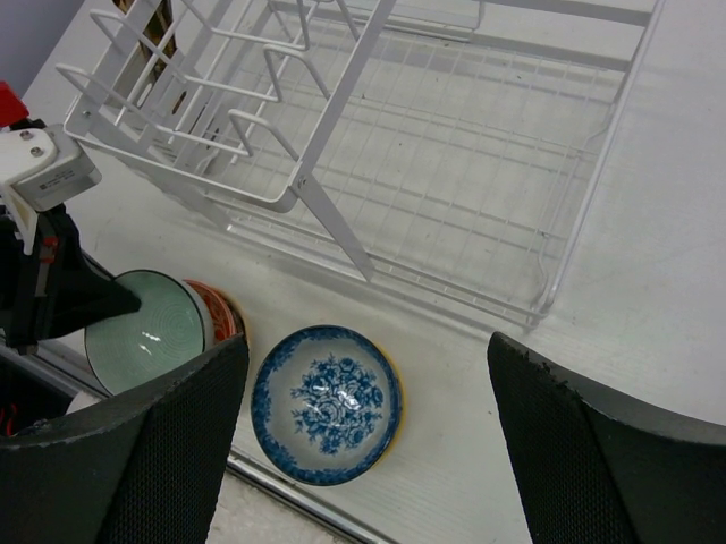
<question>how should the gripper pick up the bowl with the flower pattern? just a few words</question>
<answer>gently pinch it by the rim</answer>
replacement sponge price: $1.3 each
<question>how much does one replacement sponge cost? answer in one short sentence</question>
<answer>one replacement sponge costs $1.3.</answer>
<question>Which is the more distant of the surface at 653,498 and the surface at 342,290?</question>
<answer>The surface at 342,290, by depth.</answer>
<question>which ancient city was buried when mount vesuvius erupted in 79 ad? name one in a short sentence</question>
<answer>pompeii was buried by the eruption.</answer>
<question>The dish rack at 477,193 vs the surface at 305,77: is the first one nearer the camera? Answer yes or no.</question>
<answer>Yes</answer>
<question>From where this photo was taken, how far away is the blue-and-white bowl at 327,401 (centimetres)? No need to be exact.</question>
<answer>Close to 39 cm.</answer>
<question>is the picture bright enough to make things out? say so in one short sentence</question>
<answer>yes, the lighting is a bit dull but everything is easy to make out.</answer>
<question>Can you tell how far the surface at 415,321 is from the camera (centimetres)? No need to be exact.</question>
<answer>Roughly 43 cm from the viewpoint.</answer>
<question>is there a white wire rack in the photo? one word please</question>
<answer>yes</answer>
